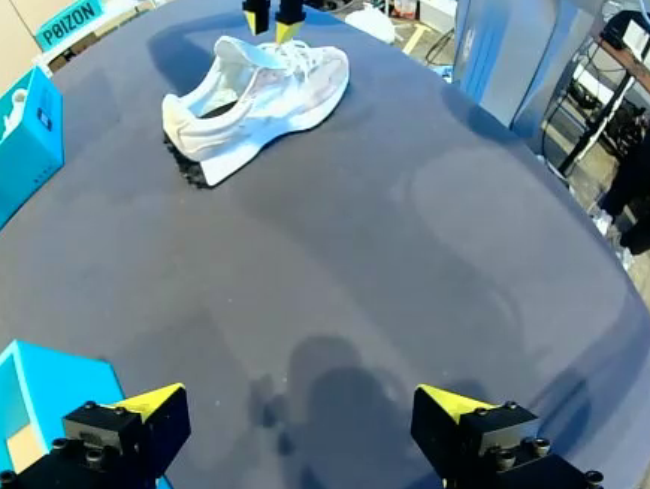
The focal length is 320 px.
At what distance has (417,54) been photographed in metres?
1.761

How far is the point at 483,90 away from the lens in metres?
0.686

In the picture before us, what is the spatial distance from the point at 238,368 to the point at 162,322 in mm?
103

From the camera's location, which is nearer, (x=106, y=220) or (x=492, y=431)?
(x=492, y=431)

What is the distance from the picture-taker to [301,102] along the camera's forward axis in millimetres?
378

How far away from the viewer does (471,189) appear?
0.366 m

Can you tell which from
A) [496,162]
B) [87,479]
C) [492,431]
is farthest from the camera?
[496,162]

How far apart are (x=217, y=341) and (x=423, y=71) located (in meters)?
0.525

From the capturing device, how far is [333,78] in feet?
1.304

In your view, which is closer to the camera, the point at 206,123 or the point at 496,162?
the point at 206,123

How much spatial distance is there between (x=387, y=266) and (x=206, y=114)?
11.60 inches

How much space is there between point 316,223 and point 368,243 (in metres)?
0.062

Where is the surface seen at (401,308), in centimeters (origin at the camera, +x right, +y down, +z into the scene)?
(7.7, 6.3, 30.7)

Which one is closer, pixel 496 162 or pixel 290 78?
pixel 290 78

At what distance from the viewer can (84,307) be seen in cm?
31.4

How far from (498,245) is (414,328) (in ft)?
0.479

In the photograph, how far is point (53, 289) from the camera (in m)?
0.326

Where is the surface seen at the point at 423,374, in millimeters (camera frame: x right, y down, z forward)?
(98, 124, 278)

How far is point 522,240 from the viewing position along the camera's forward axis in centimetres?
33.6

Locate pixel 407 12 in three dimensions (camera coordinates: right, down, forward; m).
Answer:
(0.685, -1.858, 1.965)

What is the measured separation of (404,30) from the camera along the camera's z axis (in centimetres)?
191.9

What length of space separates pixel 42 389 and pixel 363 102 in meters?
0.517

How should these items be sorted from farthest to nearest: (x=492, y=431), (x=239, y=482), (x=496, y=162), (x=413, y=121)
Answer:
1. (x=413, y=121)
2. (x=496, y=162)
3. (x=239, y=482)
4. (x=492, y=431)
